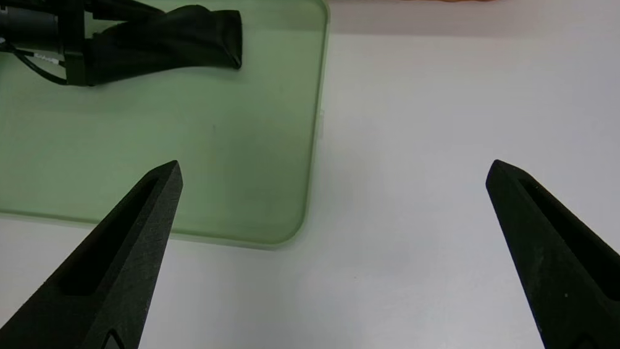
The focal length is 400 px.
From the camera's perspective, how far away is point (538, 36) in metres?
0.400

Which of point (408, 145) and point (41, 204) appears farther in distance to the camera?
point (41, 204)

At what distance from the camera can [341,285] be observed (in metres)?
0.361

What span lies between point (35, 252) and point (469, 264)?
0.428 m

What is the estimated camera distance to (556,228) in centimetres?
9.1

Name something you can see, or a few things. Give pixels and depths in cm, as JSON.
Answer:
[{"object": "worktop", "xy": [455, 151], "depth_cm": 38.0}]

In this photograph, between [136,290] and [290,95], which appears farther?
[290,95]

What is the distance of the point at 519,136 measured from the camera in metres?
0.377

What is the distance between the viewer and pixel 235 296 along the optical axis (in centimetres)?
36.9

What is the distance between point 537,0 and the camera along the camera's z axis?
41.0 cm

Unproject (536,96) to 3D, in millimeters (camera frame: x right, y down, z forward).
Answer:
(213, -74, 385)

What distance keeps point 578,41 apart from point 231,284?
40.5cm

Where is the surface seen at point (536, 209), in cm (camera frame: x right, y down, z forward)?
(5.3, 0.8, 9.4)

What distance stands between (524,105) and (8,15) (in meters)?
0.461

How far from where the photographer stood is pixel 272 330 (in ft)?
1.175

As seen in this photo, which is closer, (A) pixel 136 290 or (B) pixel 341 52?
(A) pixel 136 290

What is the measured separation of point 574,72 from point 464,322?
0.256 meters

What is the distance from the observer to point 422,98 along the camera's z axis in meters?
0.396
